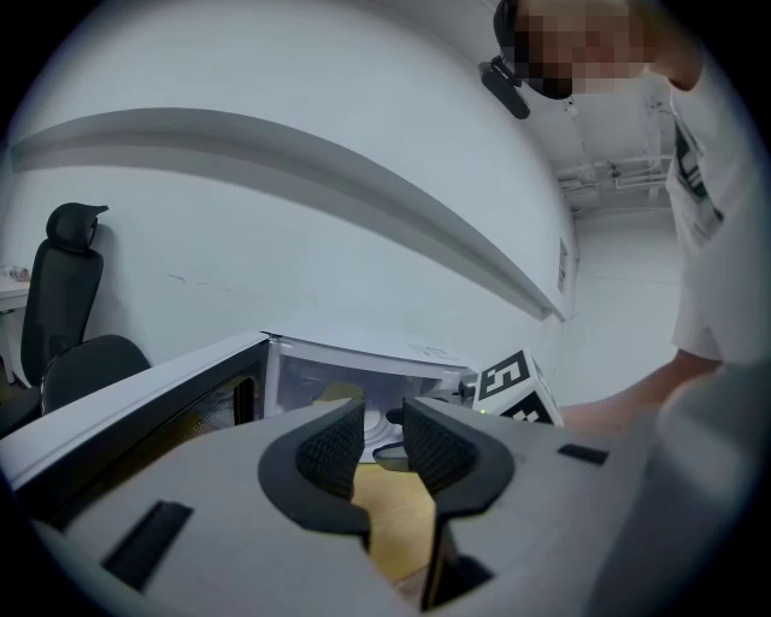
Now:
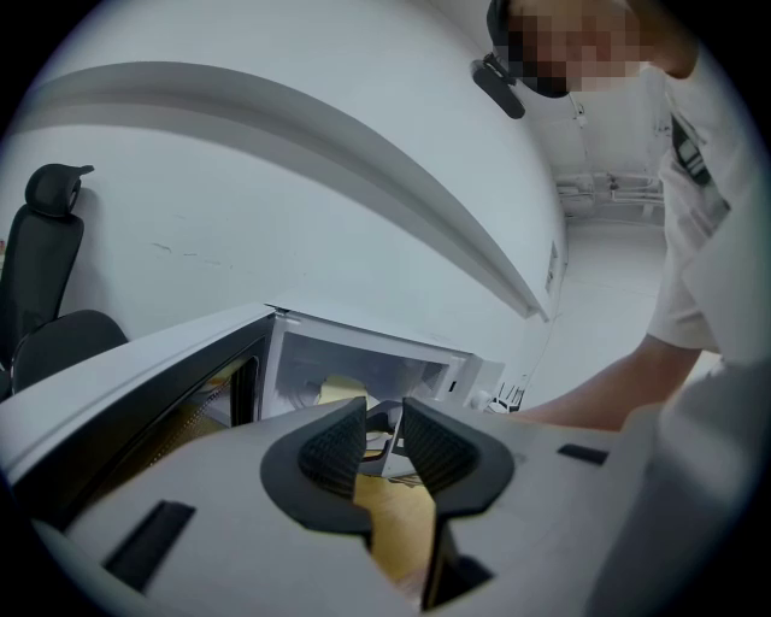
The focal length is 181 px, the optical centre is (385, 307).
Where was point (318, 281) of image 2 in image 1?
[322, 301]
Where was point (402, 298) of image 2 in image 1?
[407, 311]
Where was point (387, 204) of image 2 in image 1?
[384, 221]
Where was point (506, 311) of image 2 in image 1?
[519, 315]
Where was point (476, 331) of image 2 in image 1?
[488, 339]
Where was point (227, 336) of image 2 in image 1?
[222, 363]
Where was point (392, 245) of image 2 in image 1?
[392, 260]
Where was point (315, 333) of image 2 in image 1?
[306, 354]
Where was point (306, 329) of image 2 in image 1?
[300, 352]
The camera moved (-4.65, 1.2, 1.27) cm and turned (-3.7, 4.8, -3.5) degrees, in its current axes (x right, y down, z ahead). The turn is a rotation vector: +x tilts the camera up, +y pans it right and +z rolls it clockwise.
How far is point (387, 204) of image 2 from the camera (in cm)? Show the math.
Same point in image 1: (384, 221)
Lens distortion: too large to triangulate
Depth ~ 67.0 cm
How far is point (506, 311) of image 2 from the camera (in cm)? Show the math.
Same point in image 1: (519, 315)
Lens distortion: too large to triangulate
Depth ~ 142.7 cm
